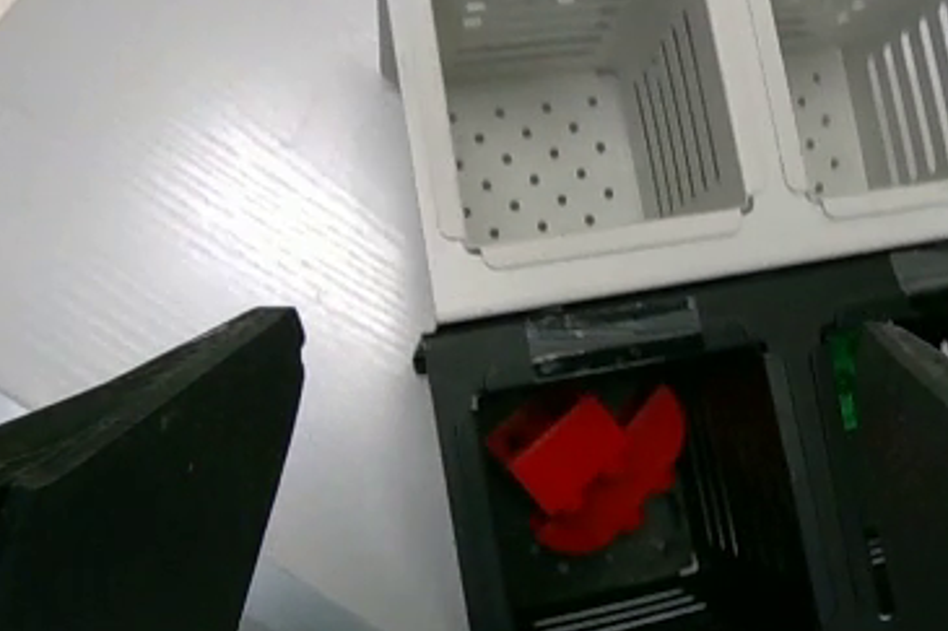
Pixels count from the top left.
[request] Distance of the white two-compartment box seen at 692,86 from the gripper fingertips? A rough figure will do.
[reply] approx. 16 centimeters
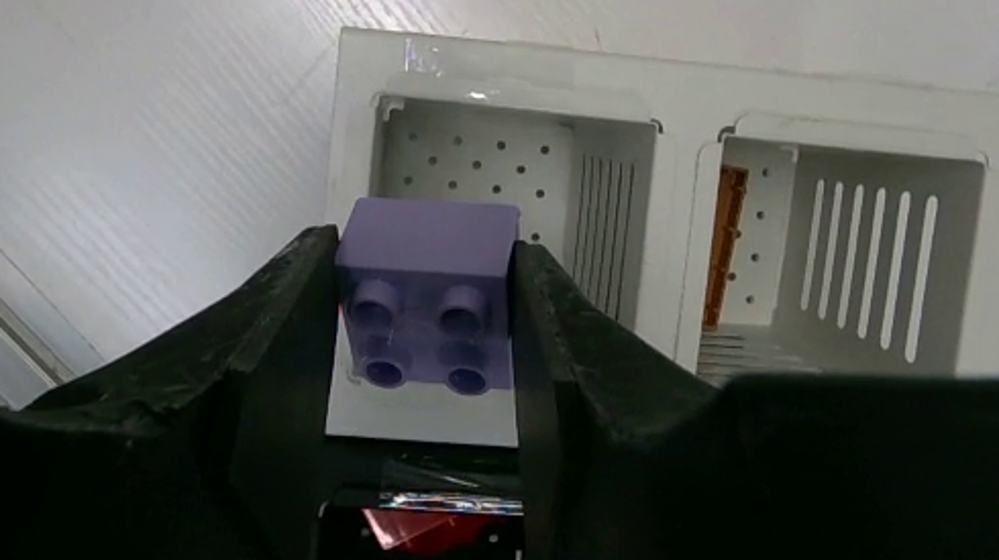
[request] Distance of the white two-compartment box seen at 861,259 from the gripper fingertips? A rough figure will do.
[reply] approx. 19 centimeters
